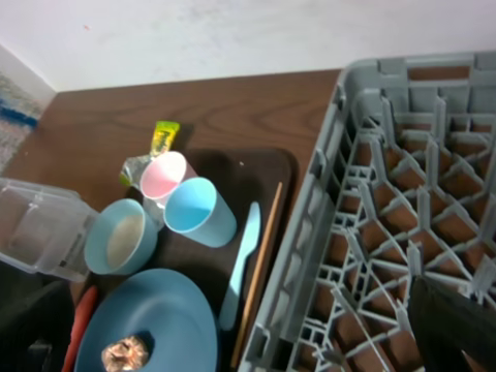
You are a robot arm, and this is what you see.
If something struck the pink cup on its left as seen in the photo, would the pink cup move toward the edge or the middle of the frame?
the middle
After a quarter turn to the left, which edge would the pink cup be closer to, the top or bottom?
bottom
